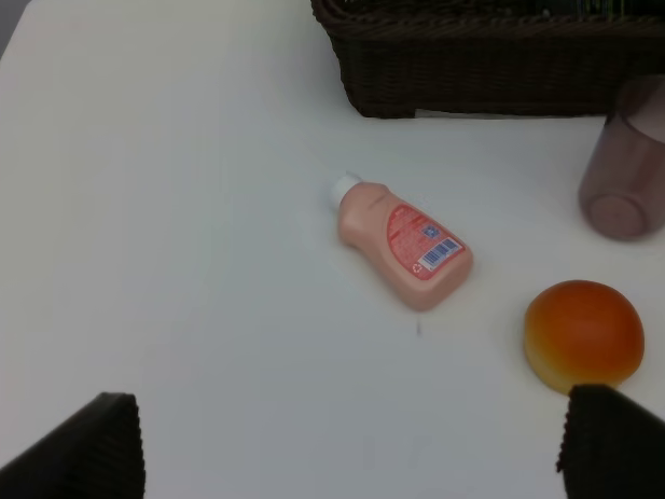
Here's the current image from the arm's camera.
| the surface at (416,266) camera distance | 16.0 in |
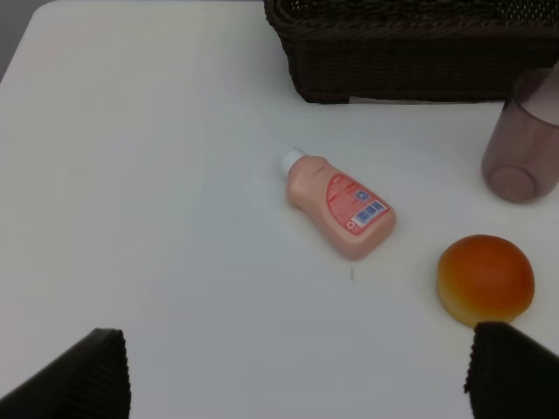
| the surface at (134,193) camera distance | 18.3 in |
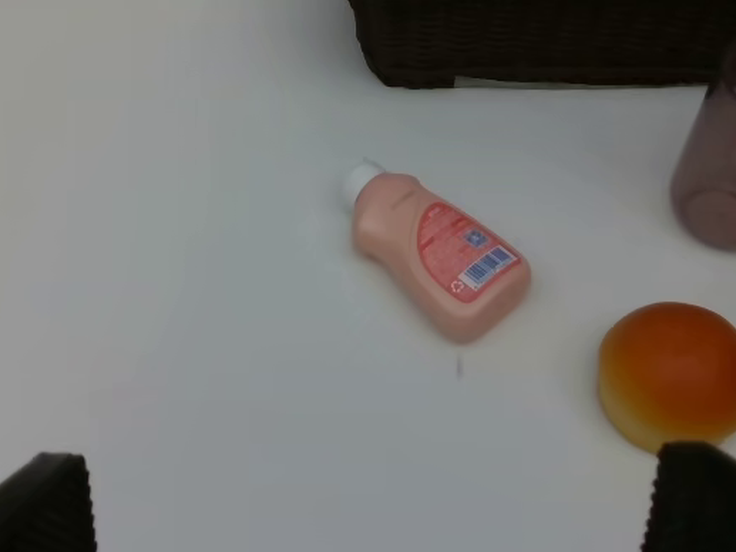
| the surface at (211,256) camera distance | 17.8 in |
